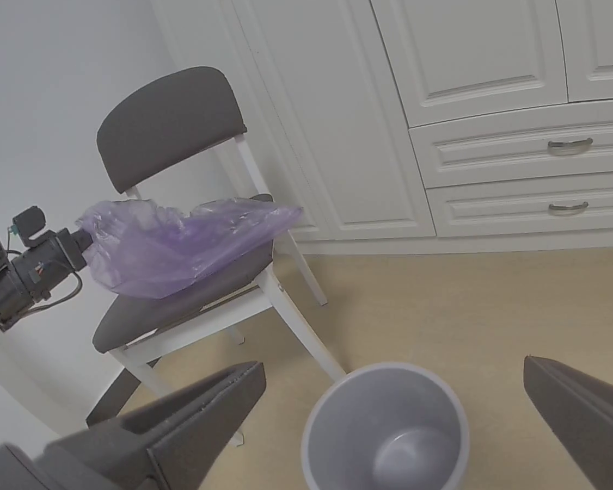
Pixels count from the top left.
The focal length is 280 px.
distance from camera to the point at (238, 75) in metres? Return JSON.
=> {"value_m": 0.837}
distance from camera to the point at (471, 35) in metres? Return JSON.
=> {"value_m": 0.432}
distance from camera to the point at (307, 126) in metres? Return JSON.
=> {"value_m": 0.824}
